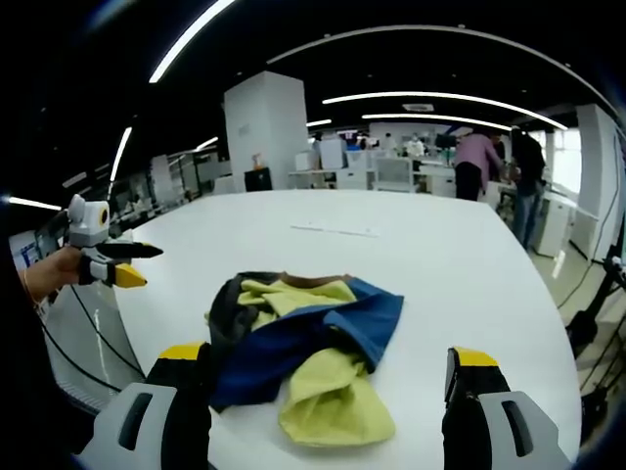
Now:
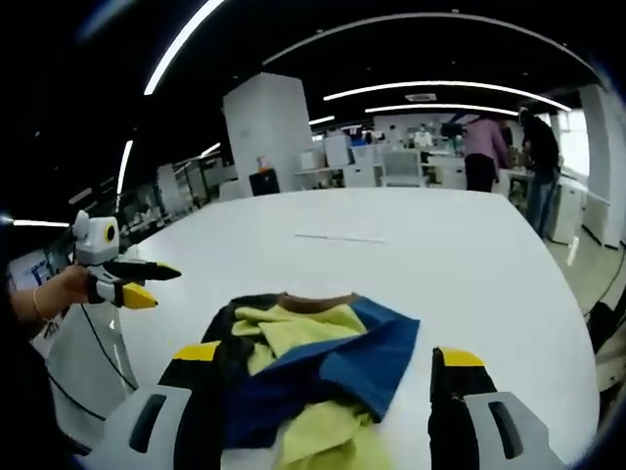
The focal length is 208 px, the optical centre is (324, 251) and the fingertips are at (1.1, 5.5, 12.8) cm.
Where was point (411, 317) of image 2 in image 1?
[395, 293]
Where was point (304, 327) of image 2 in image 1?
[304, 297]
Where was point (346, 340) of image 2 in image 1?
[341, 304]
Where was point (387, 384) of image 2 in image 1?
[379, 341]
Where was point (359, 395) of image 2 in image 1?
[358, 341]
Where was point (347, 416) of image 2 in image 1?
[347, 363]
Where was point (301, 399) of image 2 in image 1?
[303, 350]
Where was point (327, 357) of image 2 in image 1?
[327, 313]
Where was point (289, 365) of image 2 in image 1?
[295, 317]
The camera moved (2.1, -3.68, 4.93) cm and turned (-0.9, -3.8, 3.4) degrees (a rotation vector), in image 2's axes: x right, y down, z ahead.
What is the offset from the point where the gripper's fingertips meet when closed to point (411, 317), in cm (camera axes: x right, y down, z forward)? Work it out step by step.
In image 1: (395, 293)
Lens distortion: too large to triangulate
Estimated depth ≈ 27.7 cm
Right of the camera ≈ 12.8 cm
Down from the camera ≈ 9.6 cm
Offset = (right, down, depth) − fingertips = (12.8, 9.6, 27.7) − (1.1, 5.5, 12.8) = (11.7, 4.1, 14.9) cm
Between the fingers? no
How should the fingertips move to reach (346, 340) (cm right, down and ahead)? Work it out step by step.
In image 1: (341, 304)
Lens distortion: too large to triangulate
Estimated depth ≈ 21.9 cm
Right of the camera ≈ 2.5 cm
Down from the camera ≈ 10.0 cm
Offset = (right, down, depth) − fingertips = (2.5, 10.0, 21.9) − (1.1, 5.5, 12.8) = (1.4, 4.5, 9.1) cm
Between the fingers? no
